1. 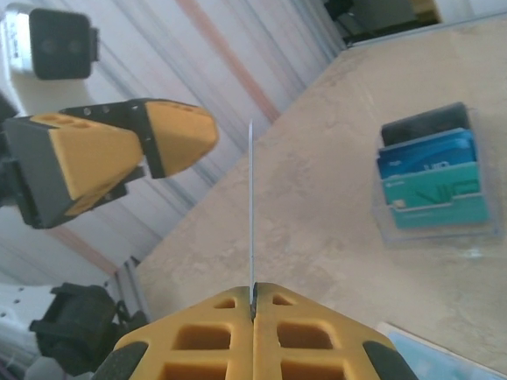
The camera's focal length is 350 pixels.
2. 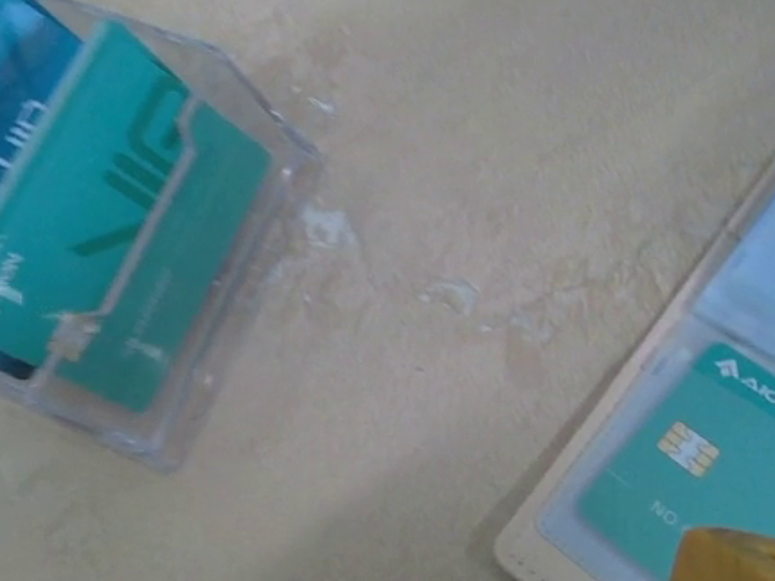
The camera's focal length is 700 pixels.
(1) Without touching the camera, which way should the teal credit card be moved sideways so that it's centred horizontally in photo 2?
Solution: Right.
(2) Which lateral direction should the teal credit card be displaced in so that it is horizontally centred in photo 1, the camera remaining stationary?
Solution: Left.
